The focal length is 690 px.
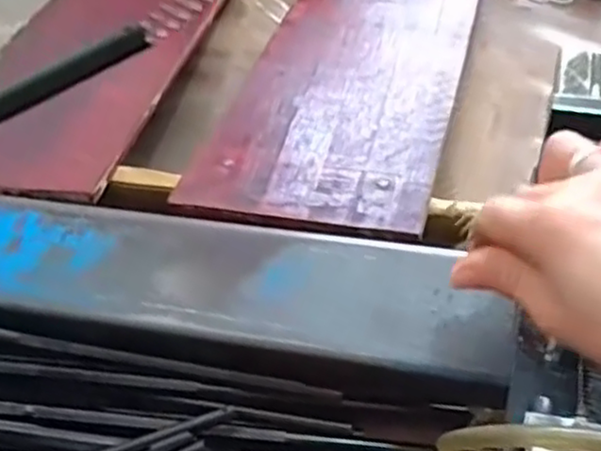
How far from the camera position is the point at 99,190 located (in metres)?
0.481

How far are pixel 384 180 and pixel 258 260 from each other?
0.102 m

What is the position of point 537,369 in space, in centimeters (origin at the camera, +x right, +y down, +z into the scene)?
(11.9, 7.2, 33.5)

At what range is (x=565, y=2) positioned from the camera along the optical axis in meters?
0.627

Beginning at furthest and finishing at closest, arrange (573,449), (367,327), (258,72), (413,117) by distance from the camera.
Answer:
(258,72), (413,117), (367,327), (573,449)

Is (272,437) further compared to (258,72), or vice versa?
(258,72)

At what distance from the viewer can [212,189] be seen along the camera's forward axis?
0.462 m

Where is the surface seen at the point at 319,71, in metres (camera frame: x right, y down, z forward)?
(0.016, -0.124, 0.553)

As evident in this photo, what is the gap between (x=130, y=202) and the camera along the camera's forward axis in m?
0.498

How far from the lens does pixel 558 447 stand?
0.256 meters

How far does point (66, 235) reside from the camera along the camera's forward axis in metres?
0.447

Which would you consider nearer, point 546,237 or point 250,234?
point 546,237

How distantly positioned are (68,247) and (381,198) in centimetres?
20.0

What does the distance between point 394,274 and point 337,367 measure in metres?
0.068

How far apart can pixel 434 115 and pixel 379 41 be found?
4.50 inches

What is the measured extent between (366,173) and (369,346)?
0.133 meters

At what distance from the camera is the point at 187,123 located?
62.2 cm

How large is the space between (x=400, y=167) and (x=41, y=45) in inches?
13.46

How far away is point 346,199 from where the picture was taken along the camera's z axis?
445 millimetres

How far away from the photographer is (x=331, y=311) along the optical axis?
1.281 ft

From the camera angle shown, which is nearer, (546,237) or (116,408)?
(546,237)

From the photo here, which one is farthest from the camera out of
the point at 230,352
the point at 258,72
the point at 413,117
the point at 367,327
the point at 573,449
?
the point at 258,72

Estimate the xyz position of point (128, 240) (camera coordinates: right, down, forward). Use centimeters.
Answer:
(-10.7, 0.9, 43.9)
